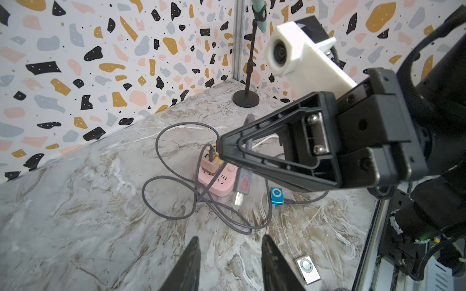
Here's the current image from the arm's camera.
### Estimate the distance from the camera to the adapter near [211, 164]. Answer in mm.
380 mm.

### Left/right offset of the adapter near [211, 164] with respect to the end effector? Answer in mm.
Left: 44 mm.

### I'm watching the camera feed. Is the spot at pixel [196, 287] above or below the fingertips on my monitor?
Below.

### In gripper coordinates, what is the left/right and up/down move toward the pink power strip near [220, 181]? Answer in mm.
Left: 24 mm, down: 153 mm.

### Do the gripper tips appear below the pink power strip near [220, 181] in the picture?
Yes.

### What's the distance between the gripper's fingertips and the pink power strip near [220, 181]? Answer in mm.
305 mm.

